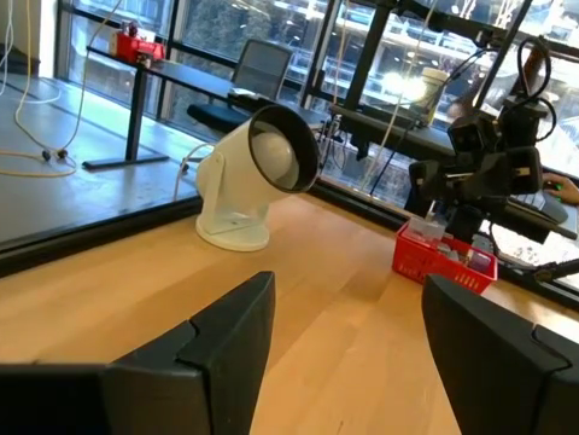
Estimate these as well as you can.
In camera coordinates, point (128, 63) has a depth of 2.57 metres.
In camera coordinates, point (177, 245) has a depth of 0.50 metres.
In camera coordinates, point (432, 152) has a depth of 1.10 metres.
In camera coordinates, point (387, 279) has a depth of 0.57 metres.
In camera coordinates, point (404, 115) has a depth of 1.32 metres.
